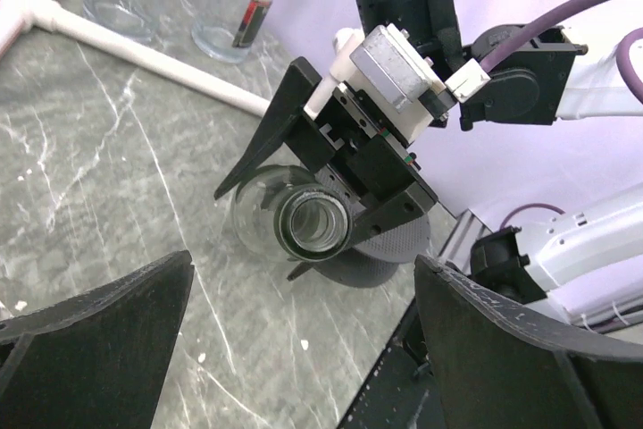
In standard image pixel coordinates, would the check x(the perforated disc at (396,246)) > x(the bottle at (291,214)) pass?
yes
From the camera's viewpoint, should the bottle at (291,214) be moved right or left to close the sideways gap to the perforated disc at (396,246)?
right
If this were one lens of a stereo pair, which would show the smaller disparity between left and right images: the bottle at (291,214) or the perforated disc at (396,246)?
the perforated disc
